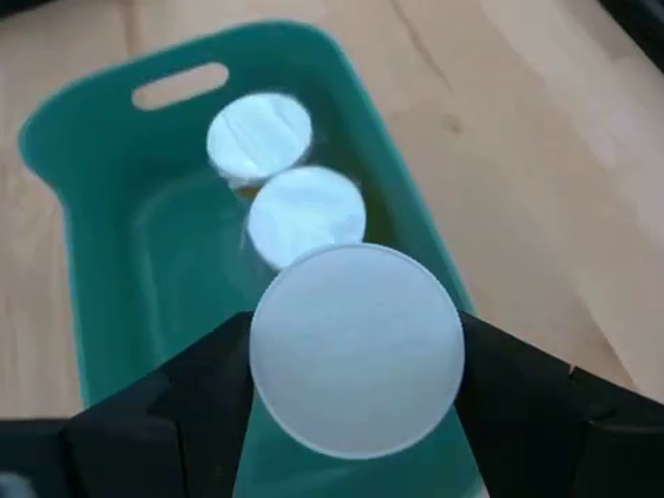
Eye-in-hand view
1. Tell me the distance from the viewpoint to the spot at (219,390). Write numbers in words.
Seven centimetres
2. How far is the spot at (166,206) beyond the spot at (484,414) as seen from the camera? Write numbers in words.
Sixteen centimetres
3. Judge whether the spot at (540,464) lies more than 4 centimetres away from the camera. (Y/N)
Y
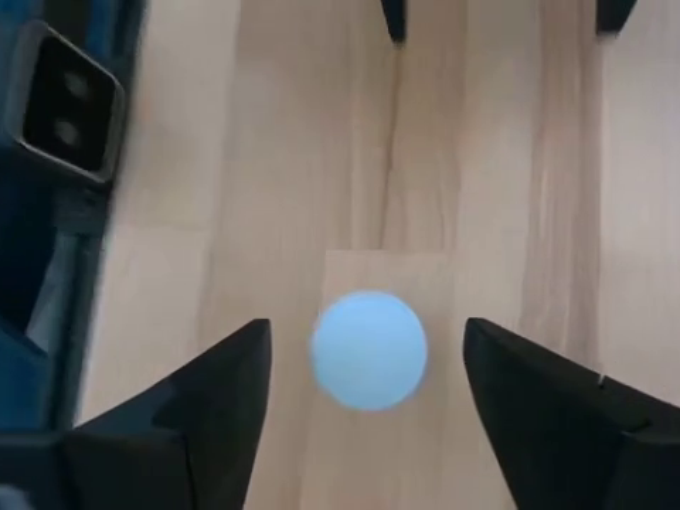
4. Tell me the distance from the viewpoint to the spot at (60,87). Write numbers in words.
Fifteen centimetres
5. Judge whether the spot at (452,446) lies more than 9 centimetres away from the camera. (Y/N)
Y
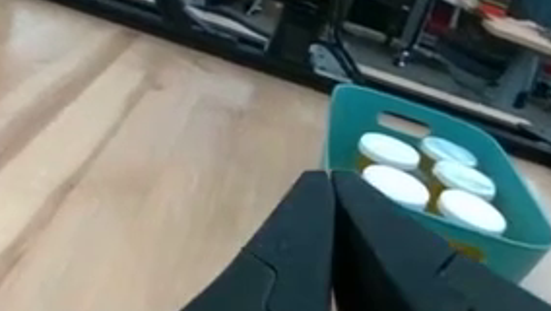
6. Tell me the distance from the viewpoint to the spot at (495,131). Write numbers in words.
Seventy-eight centimetres
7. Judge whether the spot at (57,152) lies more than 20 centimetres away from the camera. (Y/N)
Y
